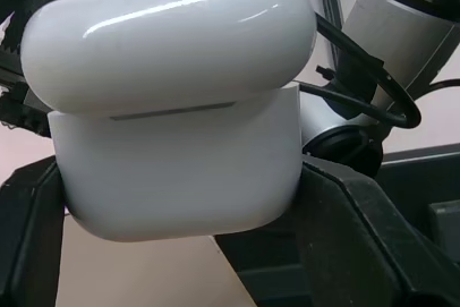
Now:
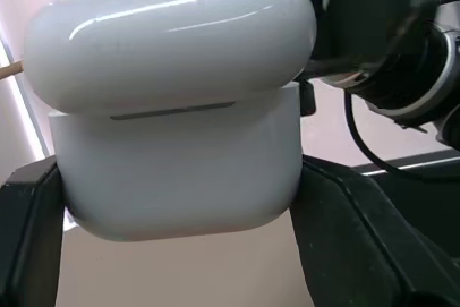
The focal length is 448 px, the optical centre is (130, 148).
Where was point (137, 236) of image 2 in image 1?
on the gripper
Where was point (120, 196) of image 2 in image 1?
moved
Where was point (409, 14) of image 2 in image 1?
moved
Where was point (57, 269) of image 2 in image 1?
on the gripper
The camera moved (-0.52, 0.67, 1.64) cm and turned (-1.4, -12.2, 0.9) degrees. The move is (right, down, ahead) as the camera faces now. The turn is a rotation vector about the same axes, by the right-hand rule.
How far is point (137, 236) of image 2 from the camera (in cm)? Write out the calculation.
Match in image 1: it moves with the camera, so can't triangulate
Estimated depth ≈ 9.1 cm
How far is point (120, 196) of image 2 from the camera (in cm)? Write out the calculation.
Match in image 1: it moved, so can't triangulate
Estimated depth ≈ 8.8 cm
